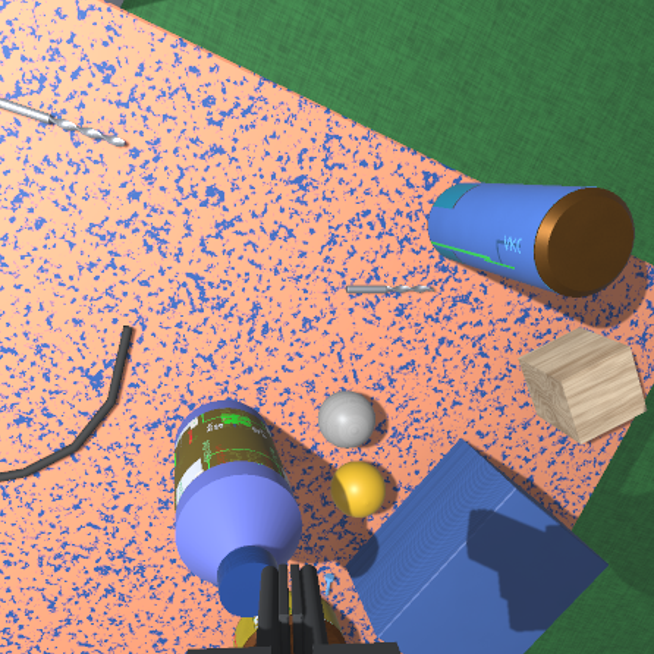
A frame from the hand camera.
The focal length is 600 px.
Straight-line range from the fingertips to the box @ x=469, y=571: 29 centimeters.
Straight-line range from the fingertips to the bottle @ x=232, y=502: 16 centimeters.
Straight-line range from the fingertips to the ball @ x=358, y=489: 27 centimeters.
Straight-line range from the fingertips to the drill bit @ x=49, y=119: 31 centimeters.
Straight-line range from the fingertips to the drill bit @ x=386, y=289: 29 centimeters.
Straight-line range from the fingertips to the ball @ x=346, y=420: 25 centimeters.
